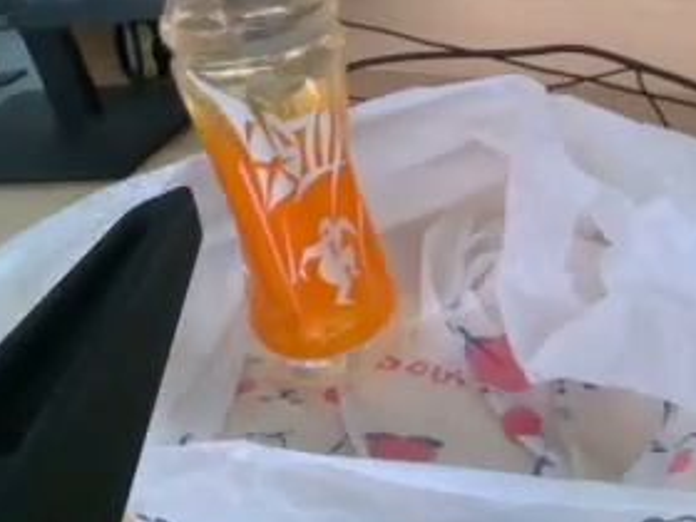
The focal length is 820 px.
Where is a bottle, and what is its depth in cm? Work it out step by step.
Location: (252, 31)
Opposite edges: (189, 115), (344, 68)
Size in pixels = sqrt((344 - 189)**2 + (115 - 68)**2) = 162 px
Real size ~ 6.2 cm
Depth = focal length * real size / size in pixels = 820 * 6.2 / 162 = 31.4 cm
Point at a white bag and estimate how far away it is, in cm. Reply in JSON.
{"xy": [582, 426], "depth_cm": 32.3}
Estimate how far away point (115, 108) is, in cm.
70.6
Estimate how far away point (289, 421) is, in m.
0.35
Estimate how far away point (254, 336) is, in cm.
37.5
